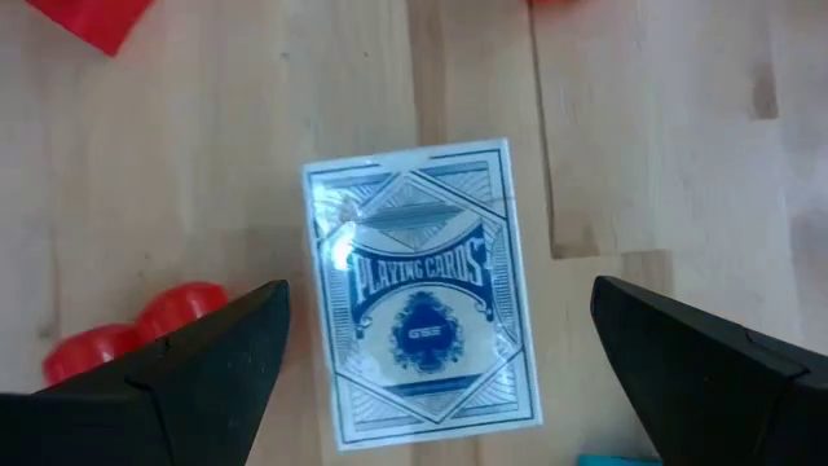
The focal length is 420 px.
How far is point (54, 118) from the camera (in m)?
0.149
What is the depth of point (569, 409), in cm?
14.9
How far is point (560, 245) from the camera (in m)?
0.150
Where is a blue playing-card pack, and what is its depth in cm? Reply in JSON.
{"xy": [412, 215], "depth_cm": 13.1}
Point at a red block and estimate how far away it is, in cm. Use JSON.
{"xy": [98, 31], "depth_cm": 13.8}
